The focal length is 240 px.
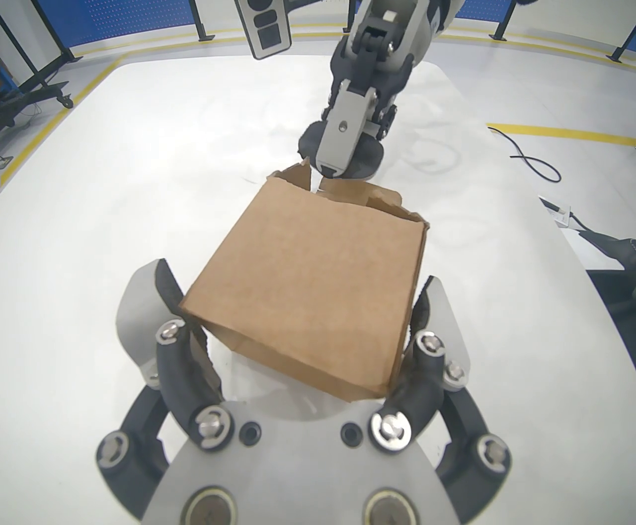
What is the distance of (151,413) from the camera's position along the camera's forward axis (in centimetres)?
7.3

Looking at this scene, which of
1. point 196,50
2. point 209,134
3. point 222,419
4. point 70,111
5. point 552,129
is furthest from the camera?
point 196,50

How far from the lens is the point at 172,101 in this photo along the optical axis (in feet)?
1.084

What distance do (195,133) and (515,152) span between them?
5.314 feet

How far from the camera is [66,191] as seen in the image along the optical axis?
0.782ft

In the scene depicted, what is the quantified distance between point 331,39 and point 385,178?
2720 mm

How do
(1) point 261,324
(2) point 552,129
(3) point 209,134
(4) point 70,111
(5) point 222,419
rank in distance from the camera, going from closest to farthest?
(5) point 222,419 < (1) point 261,324 < (3) point 209,134 < (2) point 552,129 < (4) point 70,111

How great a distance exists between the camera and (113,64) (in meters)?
2.047

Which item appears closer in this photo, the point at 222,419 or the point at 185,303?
the point at 222,419

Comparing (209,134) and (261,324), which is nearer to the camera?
(261,324)

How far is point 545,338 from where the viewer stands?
0.526 ft

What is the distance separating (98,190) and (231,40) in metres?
2.891

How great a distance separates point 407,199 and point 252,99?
0.264 metres

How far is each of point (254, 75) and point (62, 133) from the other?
11.35 inches

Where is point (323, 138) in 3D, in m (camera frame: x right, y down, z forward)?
(0.012, -0.080, 0.148)

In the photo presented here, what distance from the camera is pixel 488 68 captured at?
1.743m

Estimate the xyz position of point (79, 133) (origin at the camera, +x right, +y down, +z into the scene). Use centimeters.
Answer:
(-30.1, -17.9, 29.4)

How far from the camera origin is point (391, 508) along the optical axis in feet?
0.149

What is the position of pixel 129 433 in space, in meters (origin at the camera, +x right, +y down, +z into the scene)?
(-0.050, 0.048, 0.065)

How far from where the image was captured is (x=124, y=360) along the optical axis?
15.3 cm

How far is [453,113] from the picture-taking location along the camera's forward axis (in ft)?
1.043

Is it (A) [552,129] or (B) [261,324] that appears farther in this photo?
(A) [552,129]

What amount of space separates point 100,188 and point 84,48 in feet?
11.931
